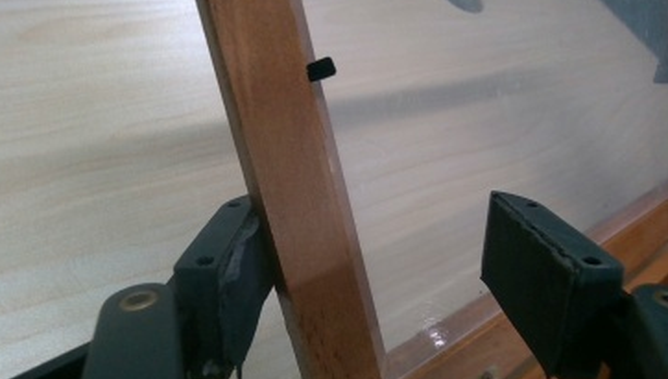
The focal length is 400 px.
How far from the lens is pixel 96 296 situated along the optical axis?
5.53 inches

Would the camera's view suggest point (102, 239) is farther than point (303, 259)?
Yes

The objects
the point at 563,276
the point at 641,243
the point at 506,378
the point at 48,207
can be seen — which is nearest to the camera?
the point at 563,276

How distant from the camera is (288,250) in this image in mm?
79

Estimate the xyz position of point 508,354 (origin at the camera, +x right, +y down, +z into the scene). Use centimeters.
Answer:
(5.0, 4.7, 11.2)

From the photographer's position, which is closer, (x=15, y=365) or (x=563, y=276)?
(x=563, y=276)

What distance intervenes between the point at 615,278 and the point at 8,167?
0.632ft

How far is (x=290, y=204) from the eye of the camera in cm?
8.0

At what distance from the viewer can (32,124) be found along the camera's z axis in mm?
164

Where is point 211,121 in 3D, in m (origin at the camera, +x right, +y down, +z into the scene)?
(-0.059, -0.033, 0.195)

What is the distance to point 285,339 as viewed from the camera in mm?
155

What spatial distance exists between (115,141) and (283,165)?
126mm

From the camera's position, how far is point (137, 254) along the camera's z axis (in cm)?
15.2

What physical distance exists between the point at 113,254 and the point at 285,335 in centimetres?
7.1

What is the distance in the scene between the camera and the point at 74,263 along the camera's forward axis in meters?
0.143

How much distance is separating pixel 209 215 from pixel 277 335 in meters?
0.057

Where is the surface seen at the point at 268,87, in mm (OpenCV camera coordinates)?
(-13, -19, 77)

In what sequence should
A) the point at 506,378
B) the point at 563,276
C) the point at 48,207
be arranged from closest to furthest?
the point at 563,276
the point at 506,378
the point at 48,207

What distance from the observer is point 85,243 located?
5.83 inches

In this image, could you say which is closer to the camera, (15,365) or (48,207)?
(15,365)

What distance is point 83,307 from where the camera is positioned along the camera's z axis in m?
0.137

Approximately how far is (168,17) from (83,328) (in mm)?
164

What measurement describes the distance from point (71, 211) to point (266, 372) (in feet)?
0.314
